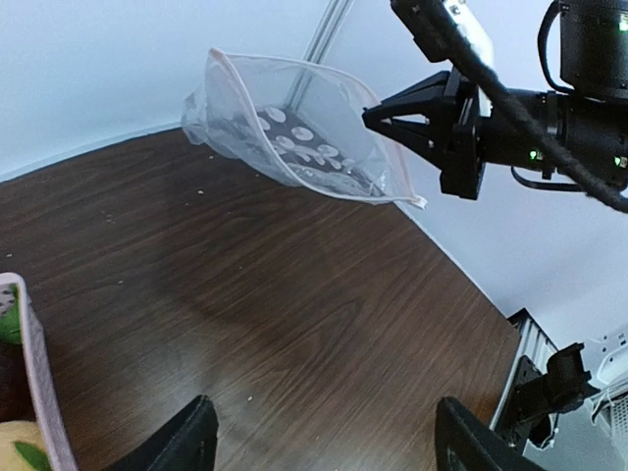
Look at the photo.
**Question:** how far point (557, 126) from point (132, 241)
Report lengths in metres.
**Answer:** 0.432 m

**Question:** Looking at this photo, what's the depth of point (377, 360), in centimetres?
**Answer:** 40.0 cm

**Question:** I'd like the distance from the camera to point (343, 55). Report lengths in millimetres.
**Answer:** 630 mm

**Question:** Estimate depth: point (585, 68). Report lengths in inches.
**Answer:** 5.1 in

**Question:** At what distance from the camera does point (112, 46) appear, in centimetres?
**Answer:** 34.2 cm

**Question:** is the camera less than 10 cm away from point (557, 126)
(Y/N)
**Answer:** N

